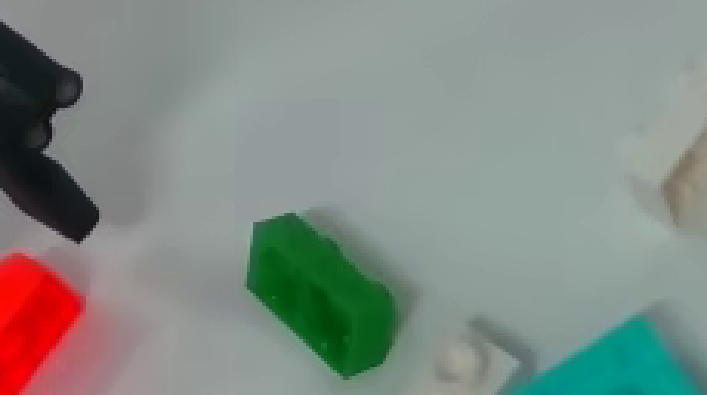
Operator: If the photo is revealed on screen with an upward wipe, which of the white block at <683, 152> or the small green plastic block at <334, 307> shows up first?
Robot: The small green plastic block
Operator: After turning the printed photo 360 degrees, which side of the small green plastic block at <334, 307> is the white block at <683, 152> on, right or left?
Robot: Right
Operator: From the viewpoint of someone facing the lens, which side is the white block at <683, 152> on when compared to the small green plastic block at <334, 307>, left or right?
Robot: Left
